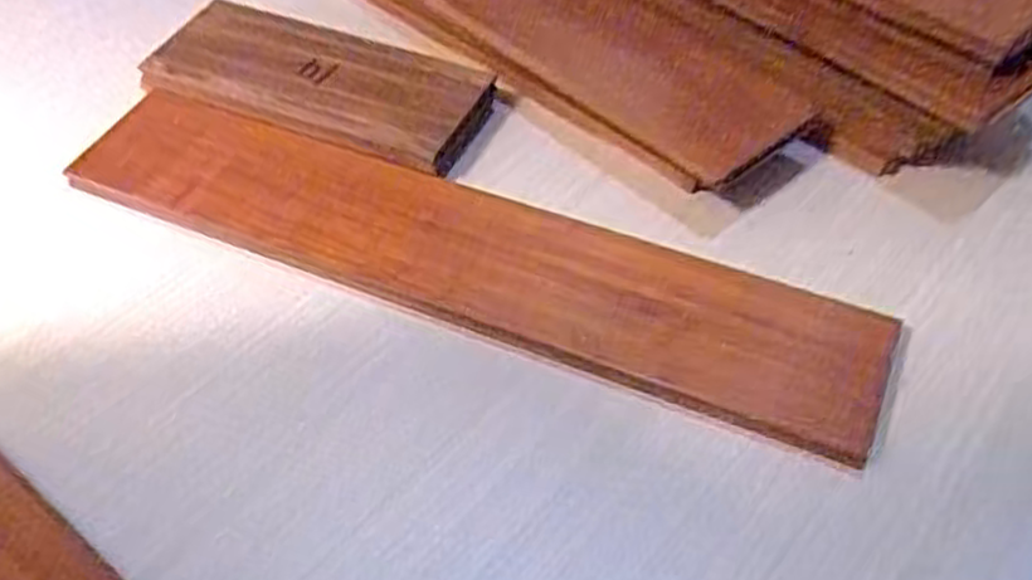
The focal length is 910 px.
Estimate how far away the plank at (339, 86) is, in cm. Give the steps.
Opposite edges: (170, 37), (482, 129)
Actual span: about 29.5 cm
Span in pixels = sqrt((482 - 170)^2 + (129 - 37)^2) = 325 px
Depth = focal length * actual span / span in pixels = 910 * 29.5 / 325 = 82.6 cm
